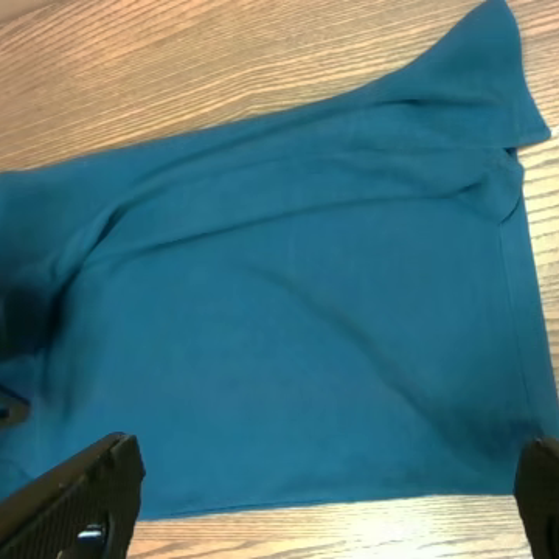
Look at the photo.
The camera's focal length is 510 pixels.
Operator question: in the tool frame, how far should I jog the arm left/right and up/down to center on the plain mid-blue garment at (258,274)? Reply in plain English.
Go 6.2 centimeters left and 10.8 centimeters down.

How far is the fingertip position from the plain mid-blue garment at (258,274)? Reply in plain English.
It's 35.0 centimeters.

